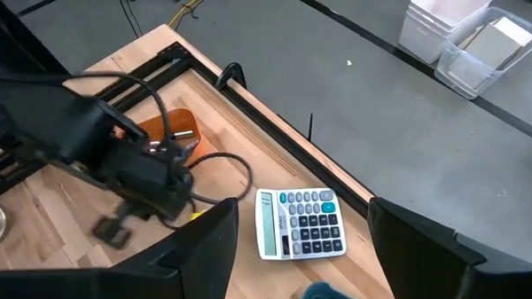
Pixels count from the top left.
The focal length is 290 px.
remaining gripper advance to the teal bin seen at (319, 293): 24.0 cm.
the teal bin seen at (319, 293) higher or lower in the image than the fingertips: Lower.
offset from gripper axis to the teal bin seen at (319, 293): 4.8 cm right, 28.3 cm down.
